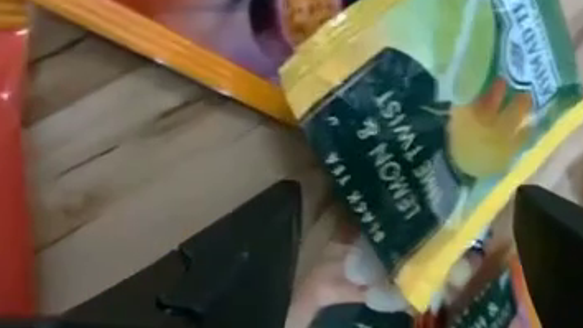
1. Which lies at a shorter distance from the camera: point (345, 294) or point (22, 208)?
A: point (22, 208)
B: point (345, 294)
A
2. Say the depth of point (437, 208).
A: 23.6cm
B: 16.6cm
C: 11.7cm
C
3. distance camera point (414, 196)
A: 11.3cm
B: 3.1cm
C: 7.3cm
D: 4.8cm
A
4. Guess how far point (209, 285) is from the lens.
A: 6.7cm
B: 11.9cm
A
5. Which one's further back, point (379, 144) or point (196, 295)?
A: point (196, 295)
B: point (379, 144)
B
6. Work out how far point (414, 196) is from point (345, 294).
A: 2.7cm
B: 3.8cm
A
